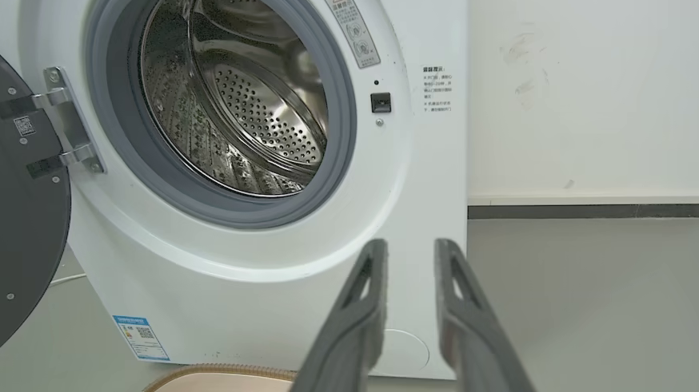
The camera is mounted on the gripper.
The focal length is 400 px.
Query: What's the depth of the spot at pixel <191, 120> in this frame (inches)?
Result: 33.9 in or so.
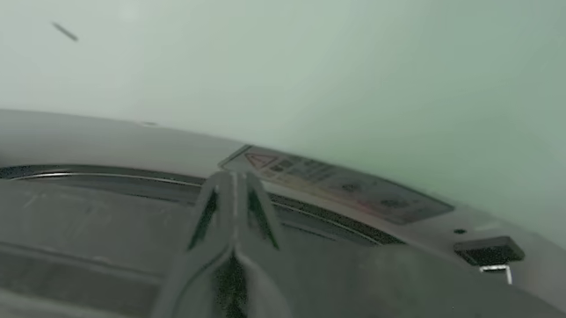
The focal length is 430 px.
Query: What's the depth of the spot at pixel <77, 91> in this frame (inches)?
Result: 3.9 in or so.
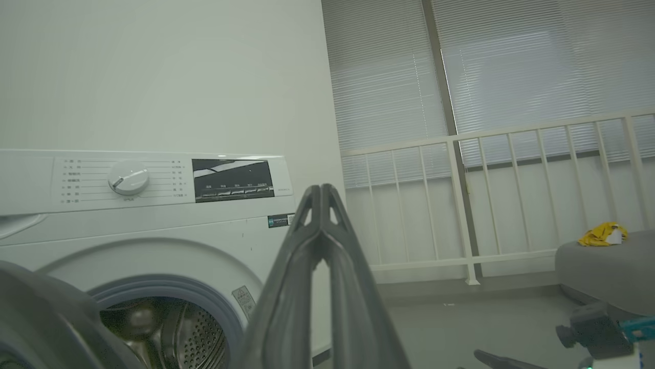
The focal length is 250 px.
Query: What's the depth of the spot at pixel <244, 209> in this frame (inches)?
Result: 19.3 in or so.
